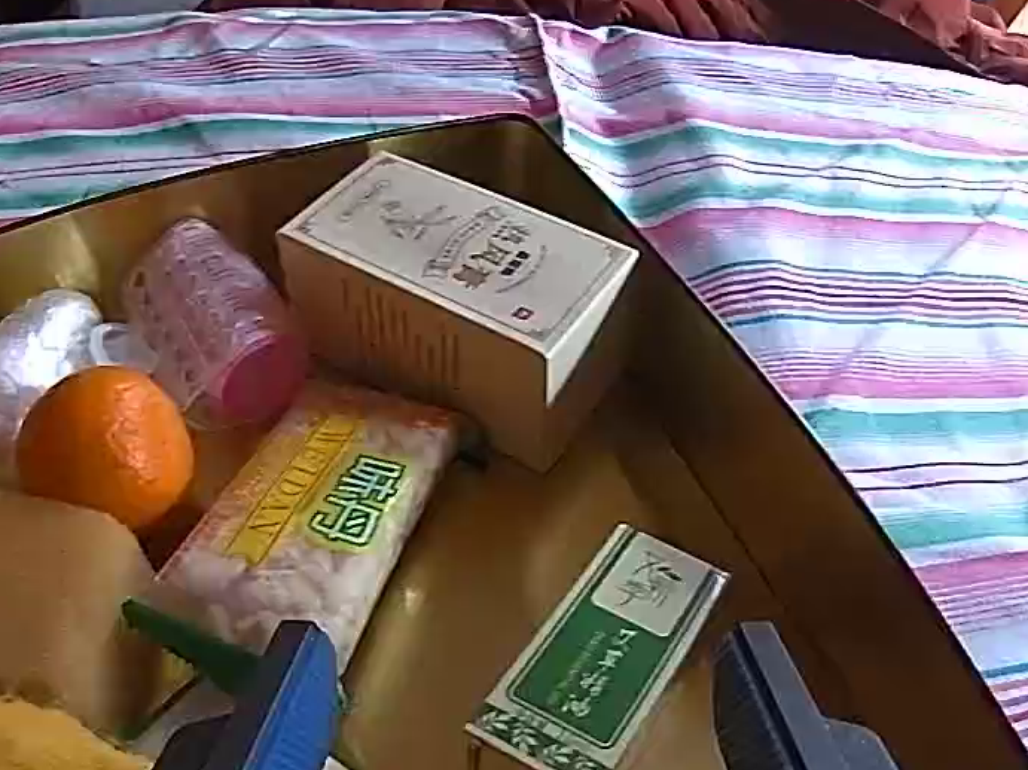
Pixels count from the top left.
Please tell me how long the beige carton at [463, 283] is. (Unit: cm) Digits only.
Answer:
11.0
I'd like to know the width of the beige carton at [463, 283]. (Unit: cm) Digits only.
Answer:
6.7
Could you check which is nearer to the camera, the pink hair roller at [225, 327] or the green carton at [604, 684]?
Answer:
green carton
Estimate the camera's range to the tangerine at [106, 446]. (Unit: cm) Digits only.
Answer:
22.0
